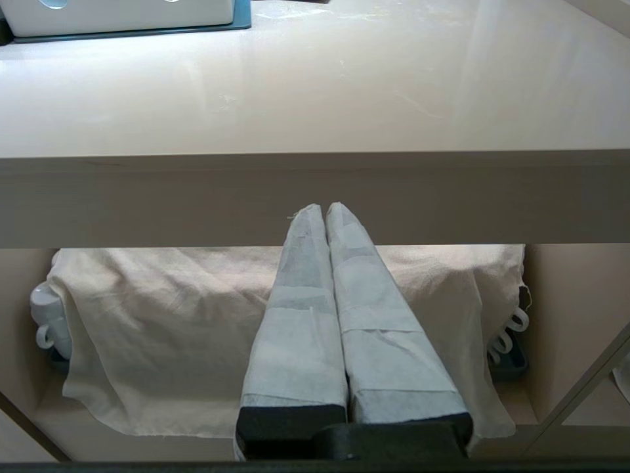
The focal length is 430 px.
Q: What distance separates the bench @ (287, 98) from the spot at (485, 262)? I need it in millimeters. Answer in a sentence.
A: My estimate is 388 mm.
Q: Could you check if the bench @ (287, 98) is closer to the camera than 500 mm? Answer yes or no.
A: yes
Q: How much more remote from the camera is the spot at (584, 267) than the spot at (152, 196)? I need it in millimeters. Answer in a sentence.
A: My estimate is 221 mm.
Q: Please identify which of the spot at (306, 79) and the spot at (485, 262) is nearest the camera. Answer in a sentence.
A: The spot at (306, 79) is nearer the lens.
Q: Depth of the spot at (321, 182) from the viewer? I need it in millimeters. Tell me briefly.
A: Estimated at 340 mm.
